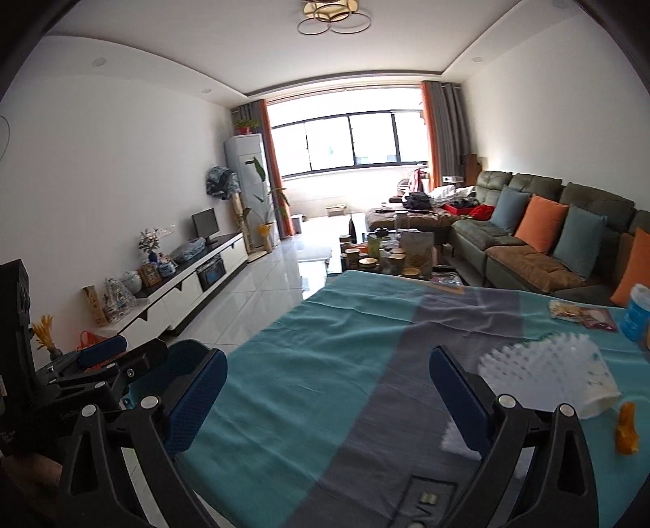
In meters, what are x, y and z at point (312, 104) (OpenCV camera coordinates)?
(-0.270, -3.208, 3.682)

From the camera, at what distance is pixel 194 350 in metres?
0.434

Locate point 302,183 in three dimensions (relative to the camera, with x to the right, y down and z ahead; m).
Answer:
(-0.533, -2.072, 5.003)

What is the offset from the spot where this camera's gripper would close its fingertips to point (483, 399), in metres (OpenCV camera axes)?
(0.051, 0.003, -0.064)

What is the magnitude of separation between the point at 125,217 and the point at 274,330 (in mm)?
2073

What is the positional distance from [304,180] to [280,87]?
92.18 inches

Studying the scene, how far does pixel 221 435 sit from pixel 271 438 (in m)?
0.053

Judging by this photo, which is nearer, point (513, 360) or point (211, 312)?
point (513, 360)

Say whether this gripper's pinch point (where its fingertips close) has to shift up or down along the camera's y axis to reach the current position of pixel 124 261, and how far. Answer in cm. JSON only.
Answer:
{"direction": "up", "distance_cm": 19.5}

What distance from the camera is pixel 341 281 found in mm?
486

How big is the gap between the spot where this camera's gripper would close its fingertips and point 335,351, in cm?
18.1

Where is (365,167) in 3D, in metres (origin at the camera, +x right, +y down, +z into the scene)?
(0.799, -2.358, 4.729)

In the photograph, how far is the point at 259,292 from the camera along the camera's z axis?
7.532 feet

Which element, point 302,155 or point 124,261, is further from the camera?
point 302,155

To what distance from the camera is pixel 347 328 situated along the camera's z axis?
1.118 ft

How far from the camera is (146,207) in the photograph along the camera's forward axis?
1777 mm

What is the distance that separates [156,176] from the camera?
1.868m

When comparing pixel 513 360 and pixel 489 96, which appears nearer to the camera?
pixel 513 360

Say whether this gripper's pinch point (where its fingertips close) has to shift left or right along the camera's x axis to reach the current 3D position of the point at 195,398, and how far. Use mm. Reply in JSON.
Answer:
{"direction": "left", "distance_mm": 49}

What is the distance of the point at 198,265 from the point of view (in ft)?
6.769

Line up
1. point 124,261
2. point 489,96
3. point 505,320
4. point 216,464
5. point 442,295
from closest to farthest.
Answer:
1. point 216,464
2. point 505,320
3. point 442,295
4. point 124,261
5. point 489,96

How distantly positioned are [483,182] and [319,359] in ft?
10.141

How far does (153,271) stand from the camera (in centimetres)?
164.5

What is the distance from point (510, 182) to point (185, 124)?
3.677 metres

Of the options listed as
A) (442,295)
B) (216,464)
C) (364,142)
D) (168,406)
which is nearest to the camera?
(168,406)

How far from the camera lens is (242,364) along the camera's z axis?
29.2cm

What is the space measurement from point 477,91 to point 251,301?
3.937 m
